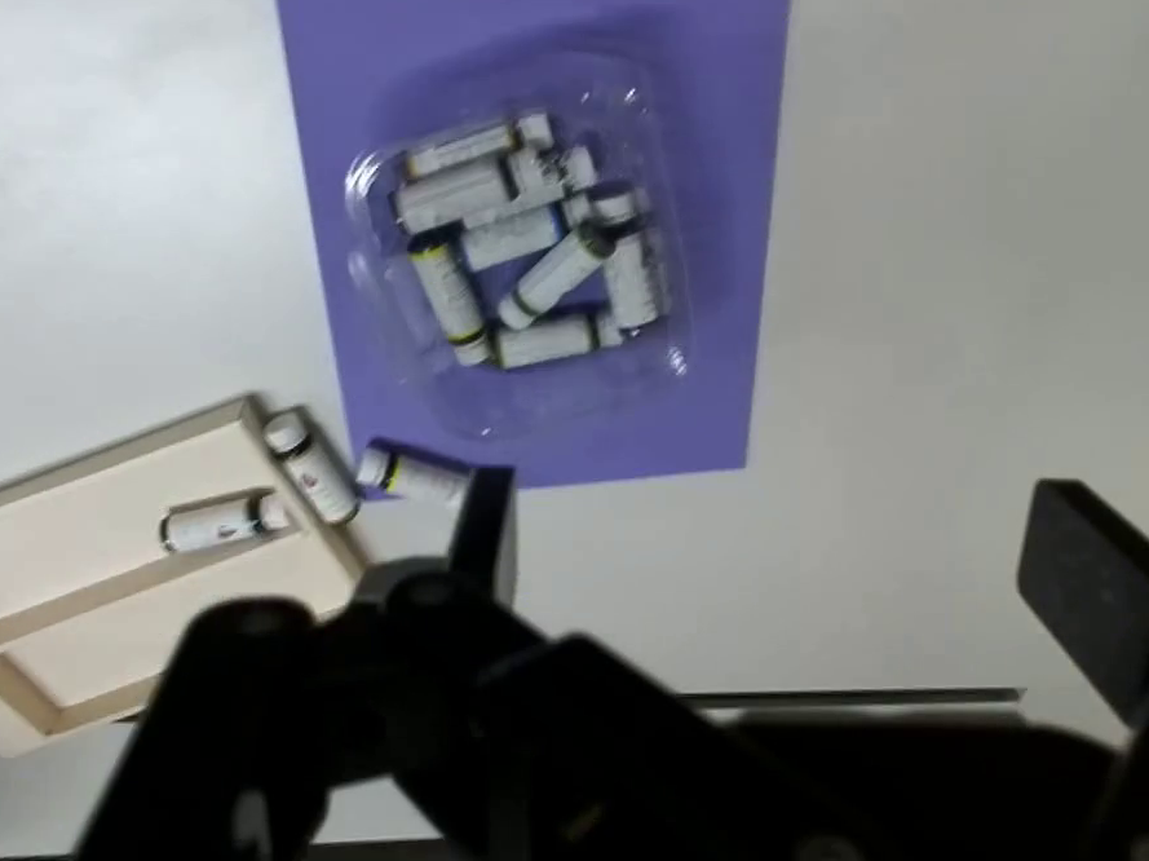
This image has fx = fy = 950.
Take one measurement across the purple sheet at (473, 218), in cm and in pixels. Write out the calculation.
Real size: about 25.8 cm
Opposite edges: (312, 220), (769, 216)
Size in the image = sqrt((769 - 312)^2 + (220 - 216)^2) = 457 px
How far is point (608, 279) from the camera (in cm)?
53.2
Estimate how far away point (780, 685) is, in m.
0.78
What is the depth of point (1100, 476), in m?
0.71
